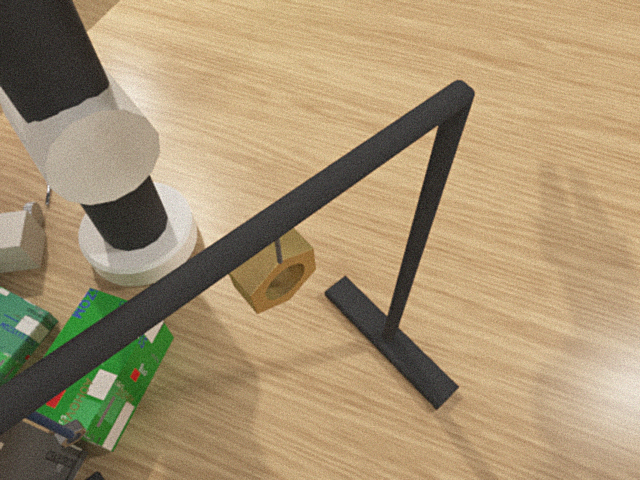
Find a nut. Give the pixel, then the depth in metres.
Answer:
[76, 430], 0.207 metres

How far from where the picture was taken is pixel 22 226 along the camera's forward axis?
1.762 feet

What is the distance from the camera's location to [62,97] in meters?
0.364

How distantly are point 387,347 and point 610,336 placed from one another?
0.760 feet

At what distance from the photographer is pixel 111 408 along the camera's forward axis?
433 mm

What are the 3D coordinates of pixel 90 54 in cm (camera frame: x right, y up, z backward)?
(-16.7, 13.5, -37.0)

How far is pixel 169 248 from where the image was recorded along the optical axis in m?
0.536

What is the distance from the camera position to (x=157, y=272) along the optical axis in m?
0.537

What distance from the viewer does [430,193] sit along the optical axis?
302 mm

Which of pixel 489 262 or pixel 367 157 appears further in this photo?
pixel 489 262

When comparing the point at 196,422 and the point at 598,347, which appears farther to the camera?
the point at 598,347

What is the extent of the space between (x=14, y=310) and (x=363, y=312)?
352 millimetres

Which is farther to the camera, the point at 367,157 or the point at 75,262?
the point at 75,262

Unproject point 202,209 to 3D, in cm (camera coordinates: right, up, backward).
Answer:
(-14.0, 3.6, -60.6)

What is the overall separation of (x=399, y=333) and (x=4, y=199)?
0.495 meters

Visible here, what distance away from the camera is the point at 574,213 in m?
0.602

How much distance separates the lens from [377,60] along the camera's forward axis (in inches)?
29.61
